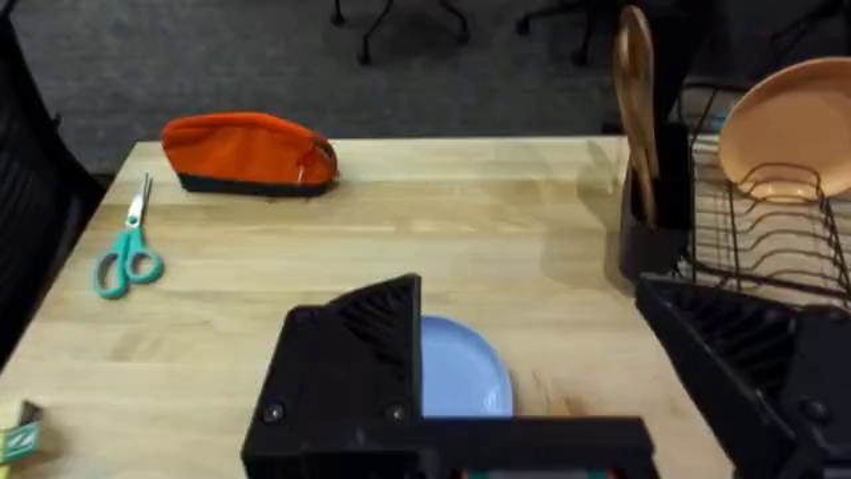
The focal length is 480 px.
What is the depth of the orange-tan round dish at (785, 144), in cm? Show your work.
True span ≈ 15.8 cm
Edge pixels: (785, 69), (785, 200)
Span in the image = 200 - 69 = 131 px
Depth = focal length * true span / span in the image = 480 * 15.8 / 131 = 57.9 cm
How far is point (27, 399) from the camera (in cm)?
49.6
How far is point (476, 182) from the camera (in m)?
0.660
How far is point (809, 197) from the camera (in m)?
0.586
